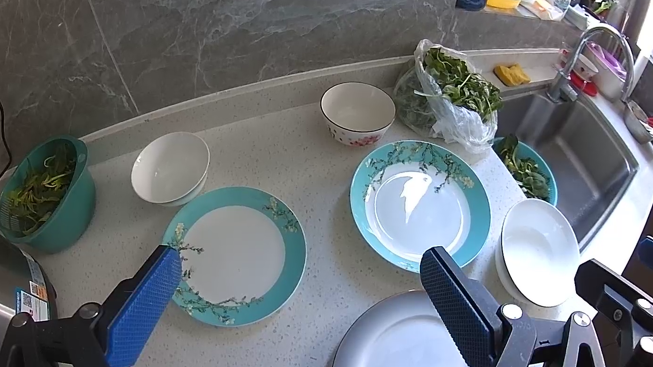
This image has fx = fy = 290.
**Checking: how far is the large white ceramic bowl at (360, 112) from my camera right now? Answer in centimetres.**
45.2 centimetres

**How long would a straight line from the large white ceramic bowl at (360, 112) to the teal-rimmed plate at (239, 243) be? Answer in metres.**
0.271 metres

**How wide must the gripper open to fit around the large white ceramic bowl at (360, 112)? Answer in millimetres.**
110 millimetres

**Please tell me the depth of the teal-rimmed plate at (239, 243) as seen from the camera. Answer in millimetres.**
354 millimetres

